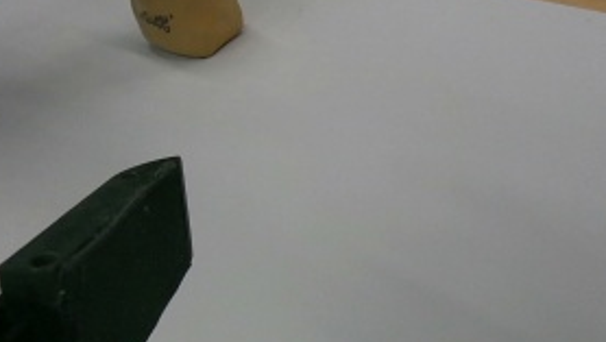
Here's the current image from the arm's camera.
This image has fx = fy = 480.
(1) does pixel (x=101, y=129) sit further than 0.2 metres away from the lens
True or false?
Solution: true
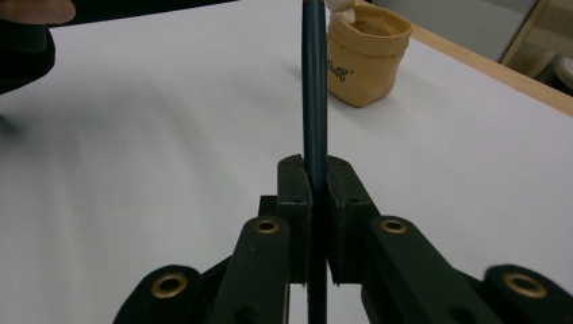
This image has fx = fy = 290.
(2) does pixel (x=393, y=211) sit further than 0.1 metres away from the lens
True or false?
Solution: true
